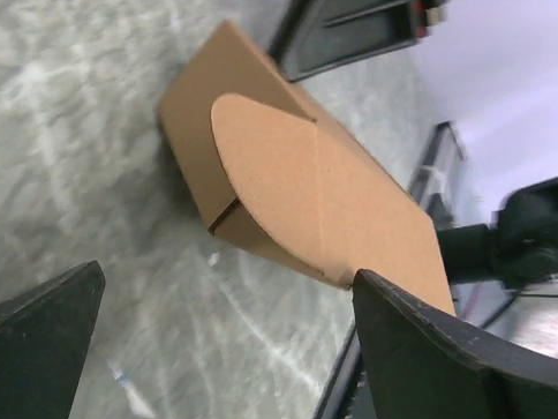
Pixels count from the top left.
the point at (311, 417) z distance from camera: 0.30 m.
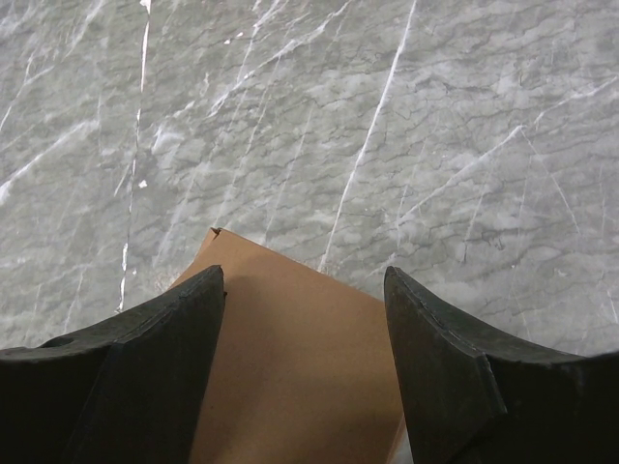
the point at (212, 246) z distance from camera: 0.16 m.
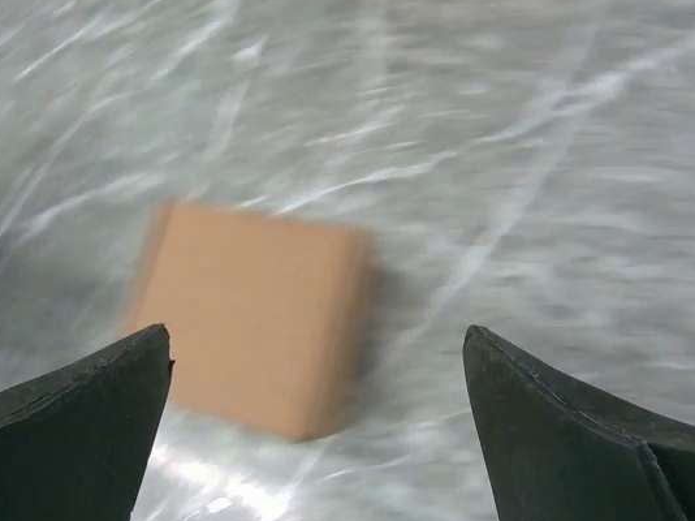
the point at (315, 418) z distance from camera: 0.23 m.
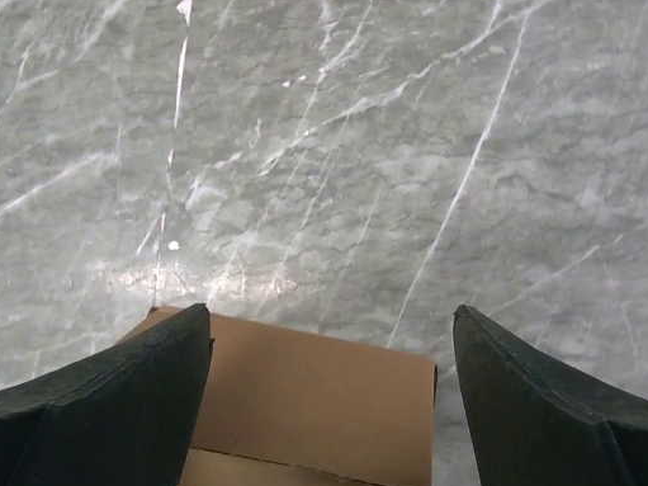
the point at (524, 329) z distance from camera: 0.27 m.
